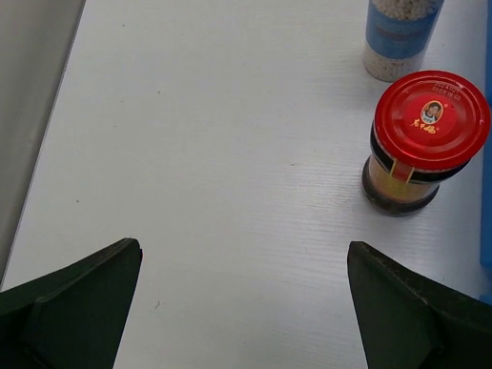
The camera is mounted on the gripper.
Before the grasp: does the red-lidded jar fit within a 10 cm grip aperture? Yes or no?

Yes.

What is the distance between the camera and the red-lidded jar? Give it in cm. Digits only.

22.4

